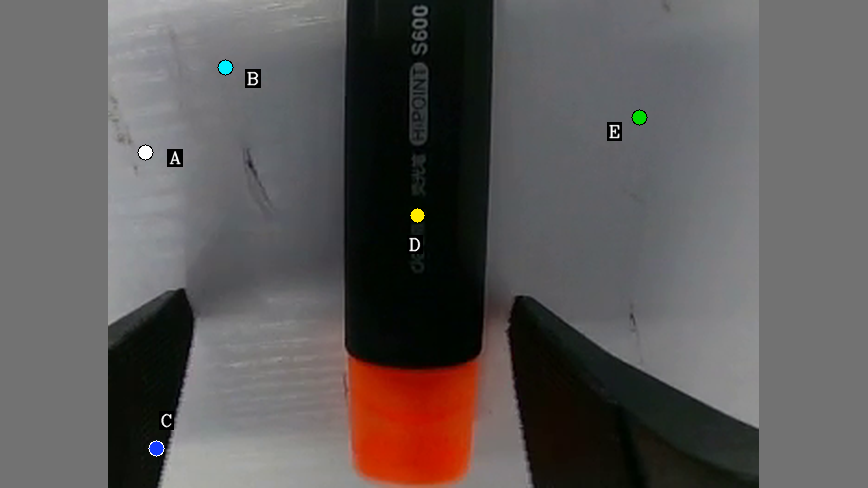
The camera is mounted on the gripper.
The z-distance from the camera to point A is 5.2 in.
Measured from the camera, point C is 4.9 in away.
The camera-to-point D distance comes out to 4.9 in.
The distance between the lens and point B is 4.9 in.
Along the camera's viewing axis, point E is 5.3 in out.
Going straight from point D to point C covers 2.4 in.
